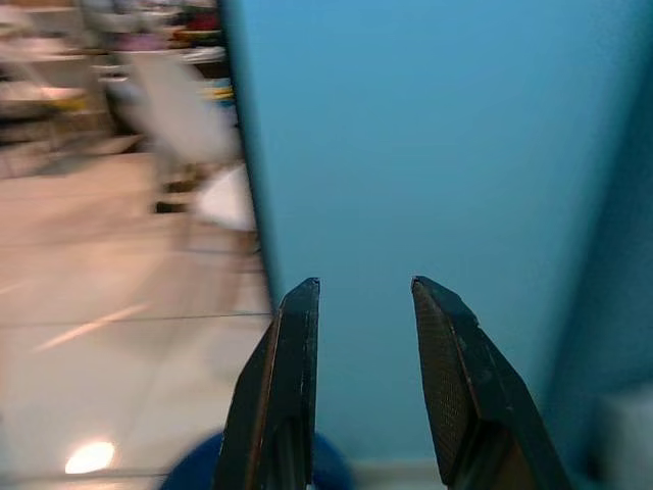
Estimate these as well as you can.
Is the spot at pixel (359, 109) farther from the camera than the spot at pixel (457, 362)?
Yes

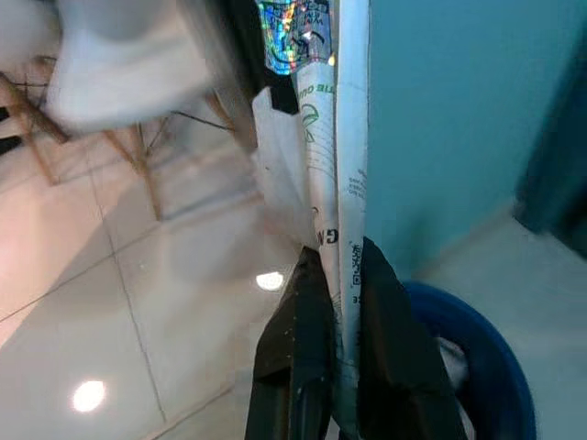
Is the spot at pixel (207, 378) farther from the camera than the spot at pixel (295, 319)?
Yes

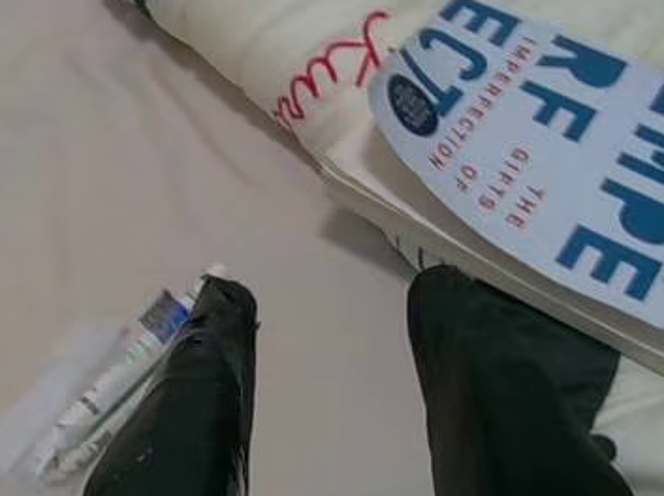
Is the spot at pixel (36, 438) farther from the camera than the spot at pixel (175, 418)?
Yes

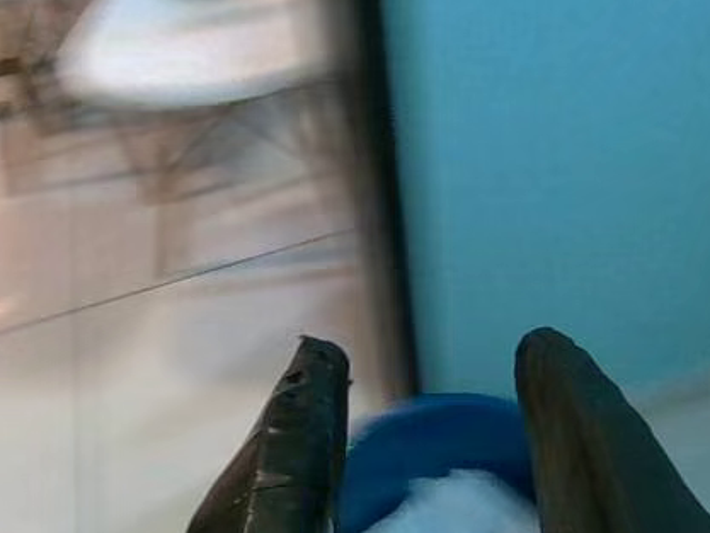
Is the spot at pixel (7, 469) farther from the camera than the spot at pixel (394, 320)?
Yes

